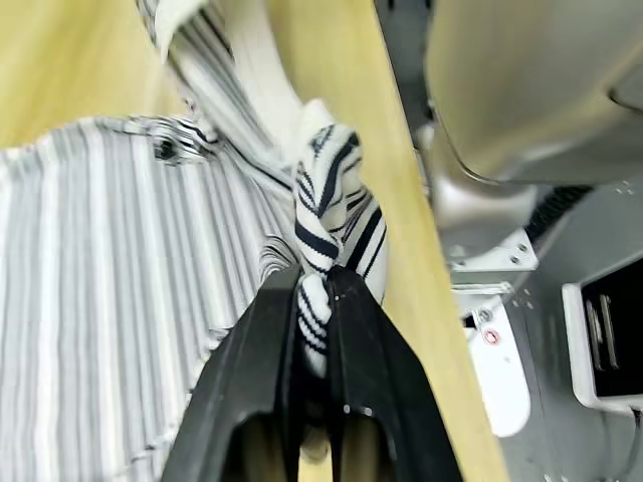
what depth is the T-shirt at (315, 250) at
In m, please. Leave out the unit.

0.074

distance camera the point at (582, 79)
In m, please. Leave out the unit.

0.124

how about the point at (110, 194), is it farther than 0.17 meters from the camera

yes

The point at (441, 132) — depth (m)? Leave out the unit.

0.247

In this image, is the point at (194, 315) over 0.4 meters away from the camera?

no

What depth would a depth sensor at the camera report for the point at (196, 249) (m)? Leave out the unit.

0.219

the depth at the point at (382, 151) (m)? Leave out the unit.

0.272

